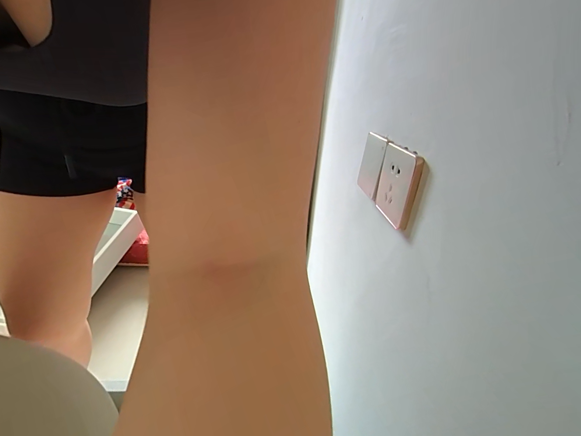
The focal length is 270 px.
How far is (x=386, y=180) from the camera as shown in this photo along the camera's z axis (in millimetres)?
351

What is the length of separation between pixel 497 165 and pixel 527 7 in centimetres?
8.6

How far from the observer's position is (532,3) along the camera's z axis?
0.141 meters

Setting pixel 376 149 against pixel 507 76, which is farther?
pixel 376 149

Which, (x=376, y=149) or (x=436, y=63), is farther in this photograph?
(x=376, y=149)

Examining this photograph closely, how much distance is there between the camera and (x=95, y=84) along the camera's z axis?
223mm

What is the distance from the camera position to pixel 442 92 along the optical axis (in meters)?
0.254

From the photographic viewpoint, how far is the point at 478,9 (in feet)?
0.683

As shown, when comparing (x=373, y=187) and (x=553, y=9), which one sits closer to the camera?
(x=553, y=9)

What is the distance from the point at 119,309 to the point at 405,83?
1283 millimetres

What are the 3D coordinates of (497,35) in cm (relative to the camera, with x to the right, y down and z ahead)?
(13.4, -11.8, 17.4)

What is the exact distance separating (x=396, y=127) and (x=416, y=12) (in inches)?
4.92

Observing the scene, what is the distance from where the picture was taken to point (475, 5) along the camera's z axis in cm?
21.3

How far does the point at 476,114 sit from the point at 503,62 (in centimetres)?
4.0

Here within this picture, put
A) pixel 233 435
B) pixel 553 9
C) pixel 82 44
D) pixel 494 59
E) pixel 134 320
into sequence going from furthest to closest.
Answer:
pixel 134 320 > pixel 82 44 > pixel 494 59 > pixel 553 9 > pixel 233 435

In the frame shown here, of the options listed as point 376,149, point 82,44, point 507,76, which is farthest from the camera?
point 376,149

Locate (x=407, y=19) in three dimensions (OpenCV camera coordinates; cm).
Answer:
(14.1, -23.9, 32.4)

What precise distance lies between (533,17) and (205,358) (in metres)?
0.219

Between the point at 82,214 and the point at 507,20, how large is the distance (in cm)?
58.8

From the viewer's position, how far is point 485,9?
199mm

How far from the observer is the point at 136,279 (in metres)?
1.204

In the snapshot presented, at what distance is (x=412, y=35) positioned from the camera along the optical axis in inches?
12.40

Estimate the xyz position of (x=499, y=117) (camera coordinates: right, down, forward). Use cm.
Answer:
(12.9, -6.2, 16.5)
